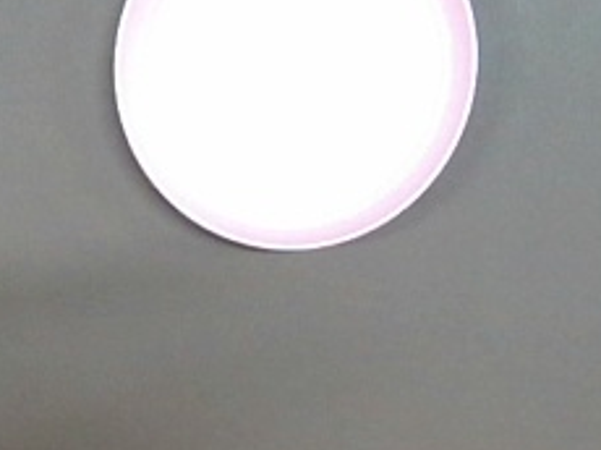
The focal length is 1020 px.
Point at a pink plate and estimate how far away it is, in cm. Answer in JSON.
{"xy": [296, 53], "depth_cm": 56.1}
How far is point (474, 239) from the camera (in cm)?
58.7
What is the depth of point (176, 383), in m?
0.62
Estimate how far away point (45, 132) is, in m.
0.59
